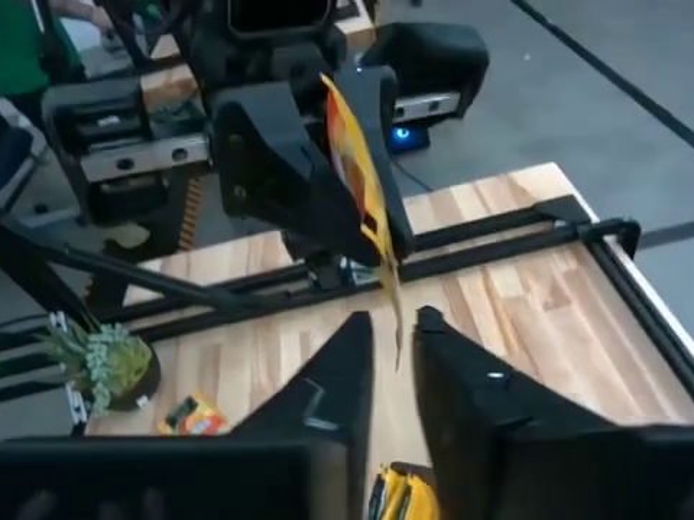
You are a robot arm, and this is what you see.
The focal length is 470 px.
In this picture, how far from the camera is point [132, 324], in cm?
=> around 73.9cm
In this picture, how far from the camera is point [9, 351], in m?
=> around 0.753m
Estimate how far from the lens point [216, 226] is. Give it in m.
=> around 2.222m
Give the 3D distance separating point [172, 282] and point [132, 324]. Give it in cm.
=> around 15.2cm
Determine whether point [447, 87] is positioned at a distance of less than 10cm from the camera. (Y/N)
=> N
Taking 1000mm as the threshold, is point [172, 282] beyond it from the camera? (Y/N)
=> N
